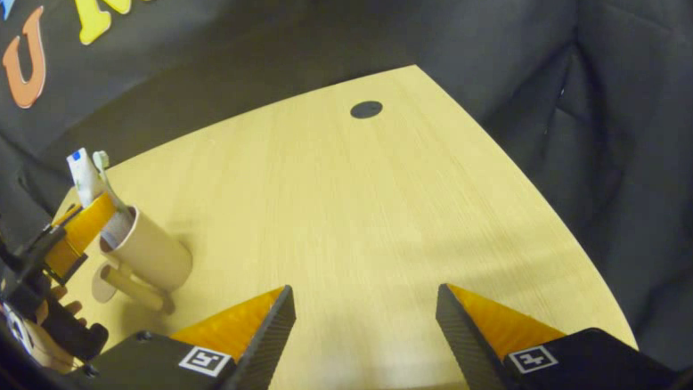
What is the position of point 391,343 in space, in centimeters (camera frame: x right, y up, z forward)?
(3.3, -12.8, 19.6)

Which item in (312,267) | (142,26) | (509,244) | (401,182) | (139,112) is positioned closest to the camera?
(509,244)

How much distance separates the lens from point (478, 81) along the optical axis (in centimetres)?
53.9

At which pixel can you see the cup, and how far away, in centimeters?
(152, 257), 25.4 centimeters

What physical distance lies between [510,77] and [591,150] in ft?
0.972

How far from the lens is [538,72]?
49.9 cm

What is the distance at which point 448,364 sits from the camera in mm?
169

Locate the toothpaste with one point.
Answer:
(81, 167)

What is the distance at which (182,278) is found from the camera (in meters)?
0.287

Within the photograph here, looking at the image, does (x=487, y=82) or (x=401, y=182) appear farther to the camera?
(x=487, y=82)

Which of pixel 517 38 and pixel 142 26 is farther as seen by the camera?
pixel 517 38

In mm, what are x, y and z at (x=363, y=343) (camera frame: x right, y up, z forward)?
(12, -130, 201)

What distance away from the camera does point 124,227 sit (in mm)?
243

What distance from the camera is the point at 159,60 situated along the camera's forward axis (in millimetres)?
427

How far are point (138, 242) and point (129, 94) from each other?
45.8cm

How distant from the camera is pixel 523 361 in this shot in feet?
0.209

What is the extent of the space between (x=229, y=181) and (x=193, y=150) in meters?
0.187

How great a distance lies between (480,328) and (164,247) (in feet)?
1.022

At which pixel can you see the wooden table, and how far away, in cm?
[346, 215], 30.2 cm

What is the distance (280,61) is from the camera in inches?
19.33
